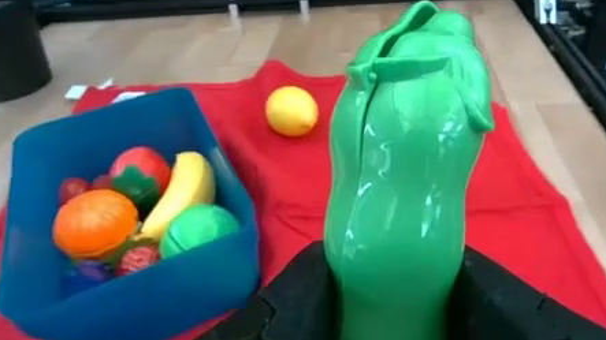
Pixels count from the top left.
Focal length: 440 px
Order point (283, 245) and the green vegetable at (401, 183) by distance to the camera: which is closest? The green vegetable at (401, 183)
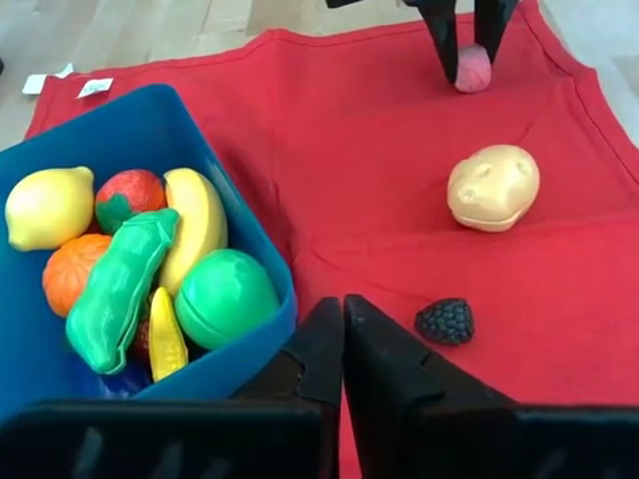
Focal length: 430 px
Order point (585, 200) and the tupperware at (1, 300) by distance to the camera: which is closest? The tupperware at (1, 300)
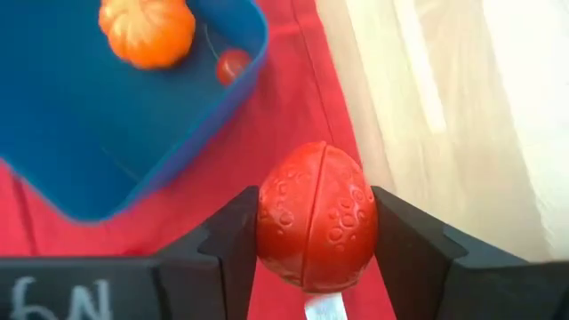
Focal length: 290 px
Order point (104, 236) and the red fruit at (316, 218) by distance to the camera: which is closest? The red fruit at (316, 218)
